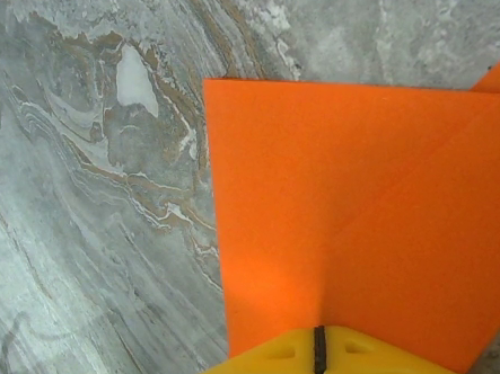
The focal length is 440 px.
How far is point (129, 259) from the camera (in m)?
0.15
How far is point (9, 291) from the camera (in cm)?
28.7
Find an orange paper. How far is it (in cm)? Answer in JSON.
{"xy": [396, 214], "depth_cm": 7.3}
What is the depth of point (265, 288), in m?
0.10
